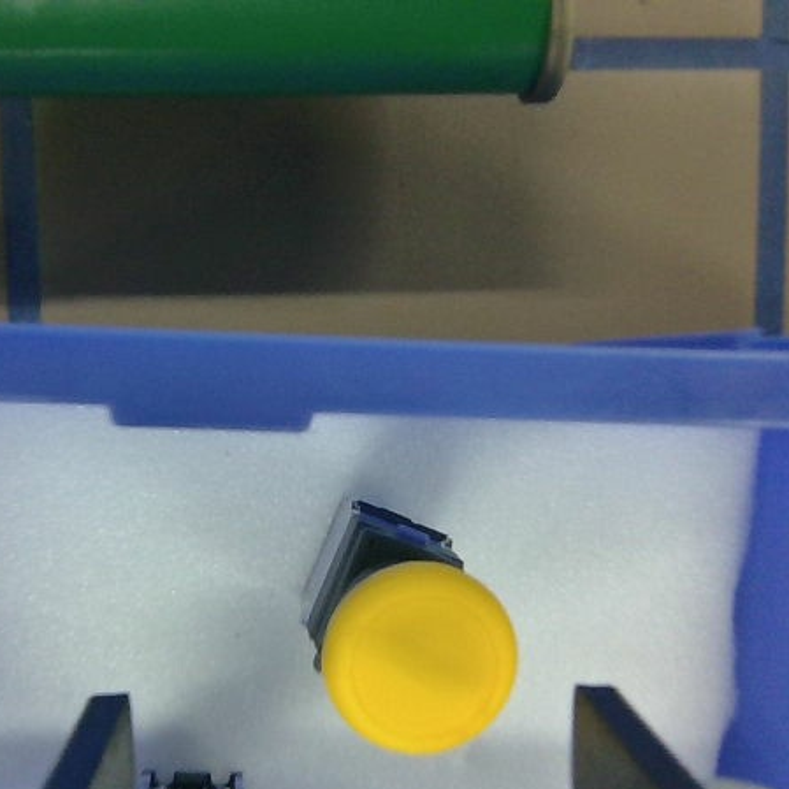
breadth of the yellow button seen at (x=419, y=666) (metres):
0.039
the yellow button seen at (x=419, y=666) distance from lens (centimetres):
16.0
